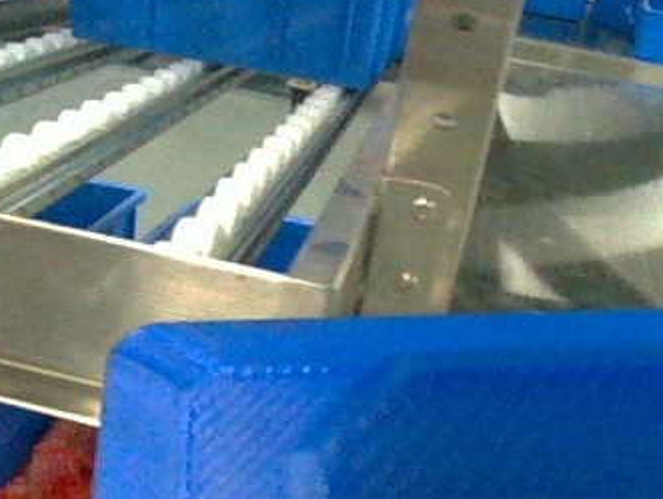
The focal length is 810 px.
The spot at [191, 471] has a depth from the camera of 2.7 inches.
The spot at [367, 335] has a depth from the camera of 3.0 inches.
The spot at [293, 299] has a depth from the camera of 13.2 inches.
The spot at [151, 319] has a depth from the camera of 13.9 inches.
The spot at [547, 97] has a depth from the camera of 38.2 inches.
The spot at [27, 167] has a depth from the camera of 19.7 inches.
